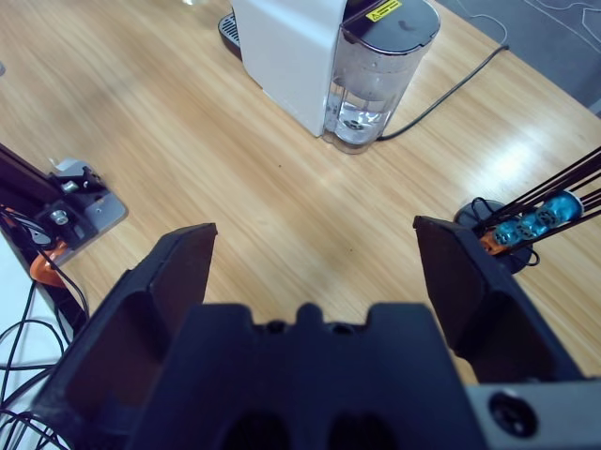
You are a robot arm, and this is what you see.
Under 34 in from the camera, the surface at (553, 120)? yes
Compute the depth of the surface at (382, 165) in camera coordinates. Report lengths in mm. I'd say 419 mm.
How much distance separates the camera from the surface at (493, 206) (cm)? Depth: 39.6 cm.
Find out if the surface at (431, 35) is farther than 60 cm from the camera no
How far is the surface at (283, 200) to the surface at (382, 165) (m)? Somewhere around 0.160 m.
